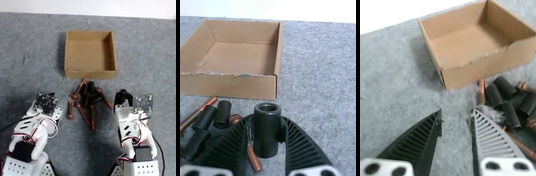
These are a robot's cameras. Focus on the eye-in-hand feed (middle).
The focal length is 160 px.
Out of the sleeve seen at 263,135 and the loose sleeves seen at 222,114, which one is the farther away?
The loose sleeves.
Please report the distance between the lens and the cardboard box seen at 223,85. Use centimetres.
Around 22.8 cm.
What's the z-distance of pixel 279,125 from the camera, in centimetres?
The depth is 12.1 cm.
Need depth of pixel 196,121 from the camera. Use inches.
8.3 in, roughly.
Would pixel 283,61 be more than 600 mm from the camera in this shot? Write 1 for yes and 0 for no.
0
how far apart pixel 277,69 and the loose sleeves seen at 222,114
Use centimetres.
Best guess: 9.1 cm.
